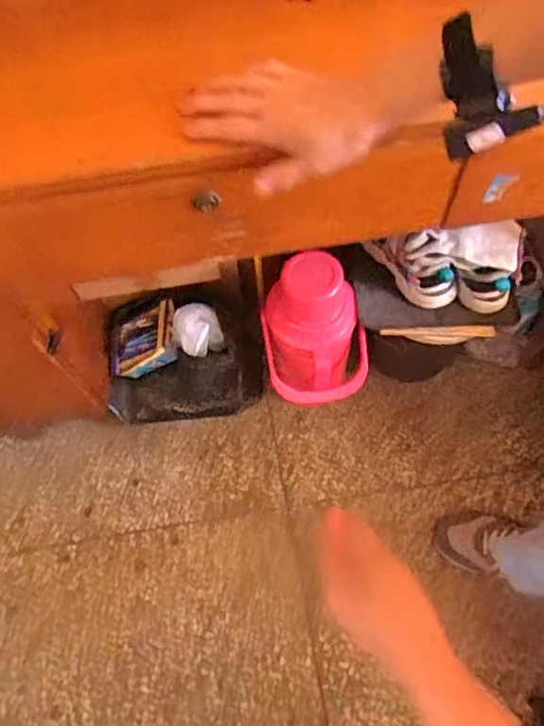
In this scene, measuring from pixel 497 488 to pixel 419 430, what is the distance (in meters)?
0.170

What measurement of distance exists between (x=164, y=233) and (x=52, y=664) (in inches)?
32.57

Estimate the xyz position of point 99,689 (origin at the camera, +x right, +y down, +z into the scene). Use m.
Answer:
(-0.291, 0.540, 1.005)

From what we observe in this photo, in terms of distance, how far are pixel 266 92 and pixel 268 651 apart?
91.0cm

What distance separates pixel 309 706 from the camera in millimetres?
987

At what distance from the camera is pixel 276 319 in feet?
3.058

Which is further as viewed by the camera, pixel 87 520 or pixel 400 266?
pixel 87 520

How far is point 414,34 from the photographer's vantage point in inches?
21.94

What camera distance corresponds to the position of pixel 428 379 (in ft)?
3.945

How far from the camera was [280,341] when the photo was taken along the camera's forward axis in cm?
95.2

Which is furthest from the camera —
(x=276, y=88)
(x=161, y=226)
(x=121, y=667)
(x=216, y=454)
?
(x=216, y=454)

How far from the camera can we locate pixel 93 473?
114.5cm

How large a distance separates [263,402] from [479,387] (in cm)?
44.3

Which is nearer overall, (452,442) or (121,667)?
(121,667)

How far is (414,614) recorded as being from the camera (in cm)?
40.8

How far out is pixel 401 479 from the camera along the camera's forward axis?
112.6 centimetres

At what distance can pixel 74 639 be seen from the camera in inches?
40.77

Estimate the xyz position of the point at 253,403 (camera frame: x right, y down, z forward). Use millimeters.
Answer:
(-39, 79, 1189)

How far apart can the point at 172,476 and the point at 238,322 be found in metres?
0.338

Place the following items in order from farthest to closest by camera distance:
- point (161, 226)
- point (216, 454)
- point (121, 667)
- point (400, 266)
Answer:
1. point (216, 454)
2. point (121, 667)
3. point (400, 266)
4. point (161, 226)

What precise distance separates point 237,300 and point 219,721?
732 millimetres

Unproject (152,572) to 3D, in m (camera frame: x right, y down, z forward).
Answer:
(-0.218, 0.375, 1.068)

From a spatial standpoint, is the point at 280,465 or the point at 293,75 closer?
the point at 293,75
